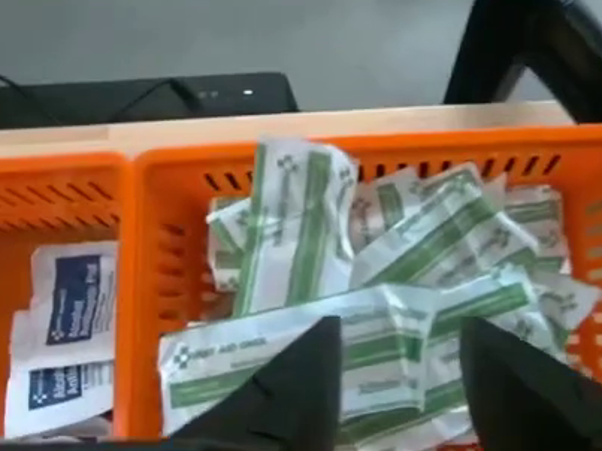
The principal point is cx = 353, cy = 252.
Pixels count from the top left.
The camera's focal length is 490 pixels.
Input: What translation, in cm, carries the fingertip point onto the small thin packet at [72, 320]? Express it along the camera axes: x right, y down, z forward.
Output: -12.0, 0.8, 7.6
